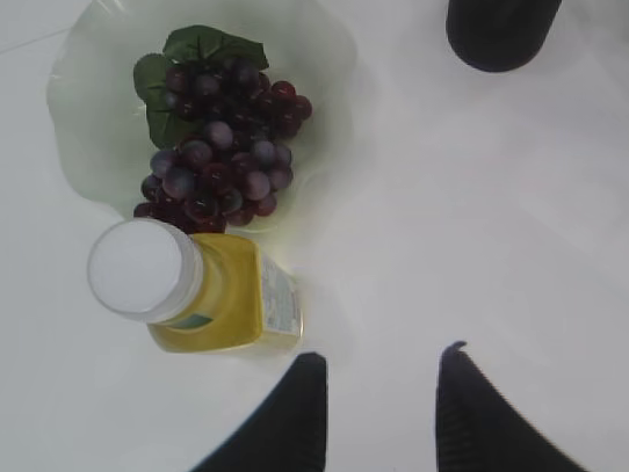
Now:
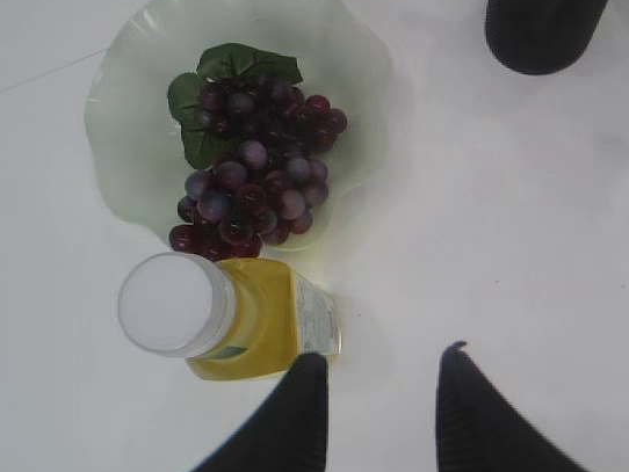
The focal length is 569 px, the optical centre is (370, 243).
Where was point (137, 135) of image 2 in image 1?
[100, 114]
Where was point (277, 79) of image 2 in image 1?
[244, 64]
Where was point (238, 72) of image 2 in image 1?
[204, 55]
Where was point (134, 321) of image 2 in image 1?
[102, 285]
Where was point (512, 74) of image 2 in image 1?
[471, 71]
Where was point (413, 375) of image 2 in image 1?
[372, 355]
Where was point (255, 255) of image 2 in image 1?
[221, 232]
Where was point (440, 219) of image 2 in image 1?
[400, 206]
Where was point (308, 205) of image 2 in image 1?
[272, 188]
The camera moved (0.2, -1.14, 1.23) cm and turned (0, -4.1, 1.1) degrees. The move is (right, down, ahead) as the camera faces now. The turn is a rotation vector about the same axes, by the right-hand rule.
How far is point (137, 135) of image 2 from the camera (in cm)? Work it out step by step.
In image 1: (100, 114)
Lens distortion: small
With the camera's turn undone = (100, 114) rotated by (0, 4.1, -1.1) degrees = (146, 123)
Disparity in y = 123 - 135 = -12 px
Pixels from centre = 123 - 243 = -120 px
Depth = (focal length * move down - pixels from centre * move ahead) / disparity = (569 * (-1.14) - (-120) * 1.23) / (-12) = (-648.66 - (-147.6)) / (-12) = -501.06 / (-12) = 41.8 cm
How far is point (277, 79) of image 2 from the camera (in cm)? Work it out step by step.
In image 1: (244, 64)
Lens distortion: small
With the camera's turn undone = (244, 64) rotated by (0, 4.1, -1.1) degrees = (283, 68)
Disparity in y = 68 - 79 = -11 px
Pixels from centre = 68 - 243 = -175 px
Depth = (focal length * move down - pixels from centre * move ahead) / disparity = (569 * (-1.14) - (-175) * 1.23) / (-11) = (-648.66 - (-215.25)) / (-11) = -433.41 / (-11) = 39.4 cm
